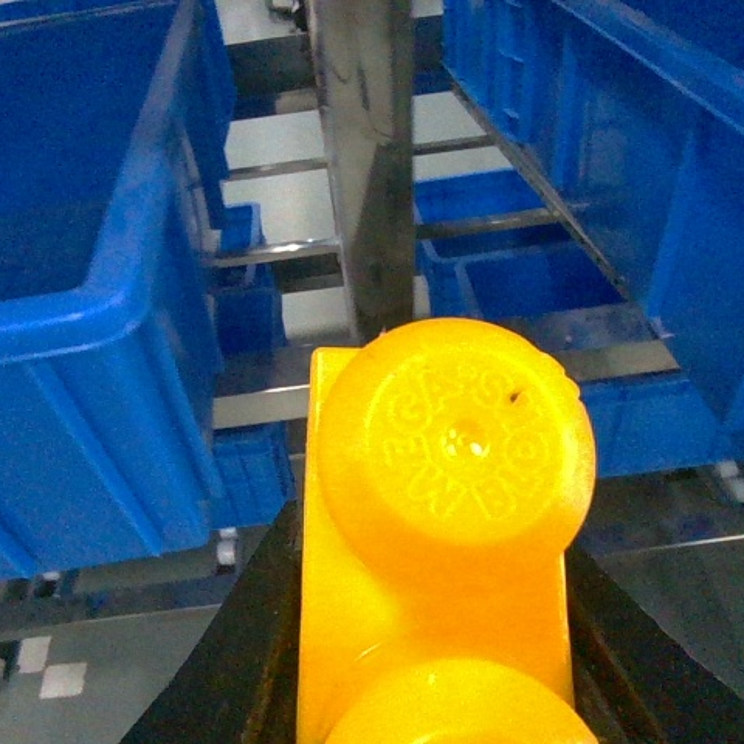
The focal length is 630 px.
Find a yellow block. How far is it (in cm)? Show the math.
Position in the image: (451, 450)
Edges: (304, 531), (577, 531)
Apparent size = 577 - 304 = 273 px
Physical size ~ 2.9 cm
Distance = focal length * physical size / apparent size = 630 * 2.9 / 273 = 6.7 cm
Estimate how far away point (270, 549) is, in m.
0.077
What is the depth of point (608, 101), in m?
0.413
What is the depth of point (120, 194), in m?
0.262
